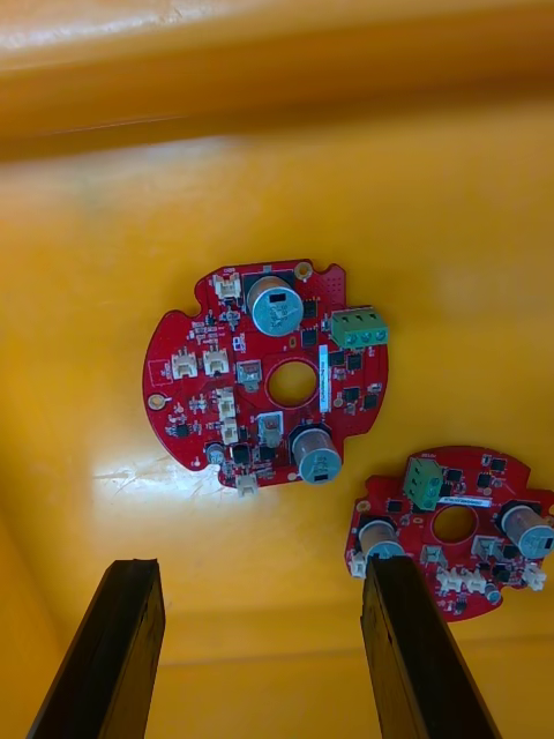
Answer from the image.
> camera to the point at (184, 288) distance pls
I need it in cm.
16.1
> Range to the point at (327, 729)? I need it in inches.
8.7
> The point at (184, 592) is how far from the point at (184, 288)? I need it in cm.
15.7
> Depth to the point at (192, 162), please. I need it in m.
0.143
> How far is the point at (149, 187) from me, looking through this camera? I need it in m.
0.147
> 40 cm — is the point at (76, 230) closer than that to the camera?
yes
